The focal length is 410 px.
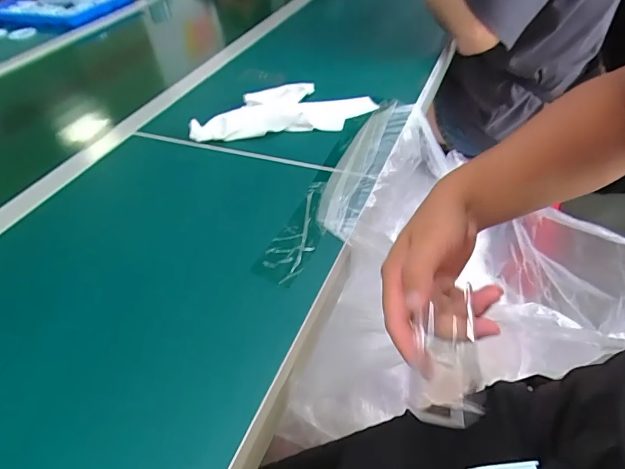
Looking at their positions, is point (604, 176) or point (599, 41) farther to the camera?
point (599, 41)

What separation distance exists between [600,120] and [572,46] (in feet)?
1.77

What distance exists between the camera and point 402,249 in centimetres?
32.0

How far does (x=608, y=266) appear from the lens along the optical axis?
0.60 m

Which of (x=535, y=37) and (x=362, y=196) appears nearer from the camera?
(x=362, y=196)

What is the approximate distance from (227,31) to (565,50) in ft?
6.72

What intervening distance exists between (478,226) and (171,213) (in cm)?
38.4

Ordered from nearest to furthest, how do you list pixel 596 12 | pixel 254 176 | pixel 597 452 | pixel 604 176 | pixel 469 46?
1. pixel 597 452
2. pixel 604 176
3. pixel 254 176
4. pixel 469 46
5. pixel 596 12

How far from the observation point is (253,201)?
518mm

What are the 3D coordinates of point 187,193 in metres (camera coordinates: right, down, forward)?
(-0.165, -0.054, 0.544)

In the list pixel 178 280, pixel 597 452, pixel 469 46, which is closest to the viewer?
pixel 597 452

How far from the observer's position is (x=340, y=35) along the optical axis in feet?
3.45

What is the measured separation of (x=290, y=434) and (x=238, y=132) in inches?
17.86

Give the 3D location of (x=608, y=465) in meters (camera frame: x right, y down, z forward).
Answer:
(0.206, 0.161, 0.285)

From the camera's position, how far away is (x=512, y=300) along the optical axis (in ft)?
2.73

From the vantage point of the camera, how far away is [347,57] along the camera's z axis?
110.6 cm

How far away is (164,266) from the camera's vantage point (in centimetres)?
55.8

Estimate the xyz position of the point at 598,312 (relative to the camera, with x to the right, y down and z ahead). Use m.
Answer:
(0.451, 0.122, 0.647)

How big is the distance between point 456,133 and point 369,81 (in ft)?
1.20

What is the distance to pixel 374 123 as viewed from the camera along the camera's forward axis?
0.53 m

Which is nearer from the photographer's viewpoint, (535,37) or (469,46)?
(469,46)

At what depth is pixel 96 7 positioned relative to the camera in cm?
110.4

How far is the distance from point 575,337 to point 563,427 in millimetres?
115
